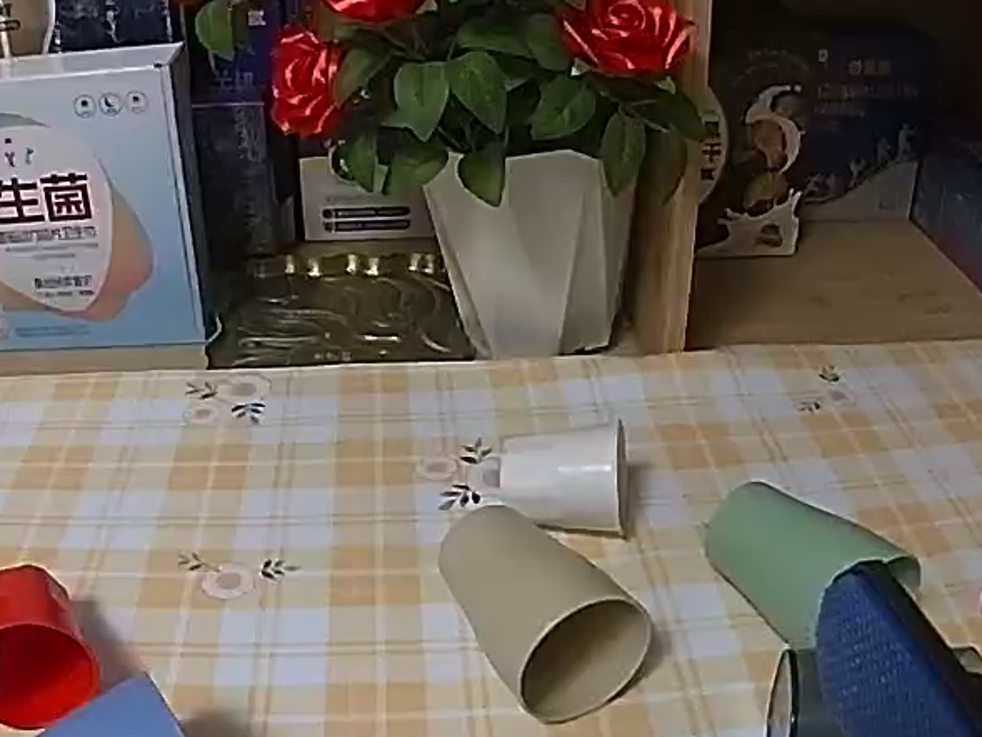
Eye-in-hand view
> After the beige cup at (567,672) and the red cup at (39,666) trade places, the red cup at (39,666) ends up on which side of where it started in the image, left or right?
right
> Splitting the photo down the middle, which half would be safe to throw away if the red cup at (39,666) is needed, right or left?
right
